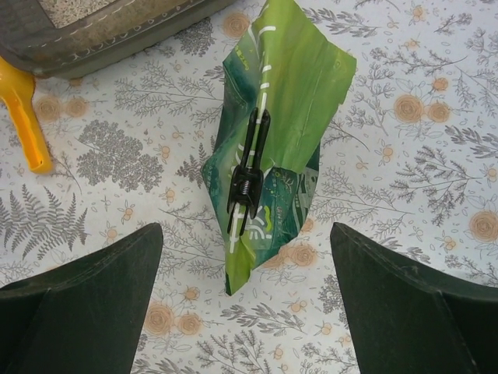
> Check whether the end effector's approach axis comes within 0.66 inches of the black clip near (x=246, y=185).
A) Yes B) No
B
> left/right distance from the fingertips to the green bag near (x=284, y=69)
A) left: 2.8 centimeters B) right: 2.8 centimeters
B
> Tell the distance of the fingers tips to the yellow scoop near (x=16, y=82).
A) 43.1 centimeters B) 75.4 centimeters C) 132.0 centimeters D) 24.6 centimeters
A
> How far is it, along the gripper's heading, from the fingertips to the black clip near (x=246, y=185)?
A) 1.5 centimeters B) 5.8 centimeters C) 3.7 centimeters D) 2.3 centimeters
B
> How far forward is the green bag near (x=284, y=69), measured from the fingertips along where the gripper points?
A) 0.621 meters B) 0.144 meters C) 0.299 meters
B
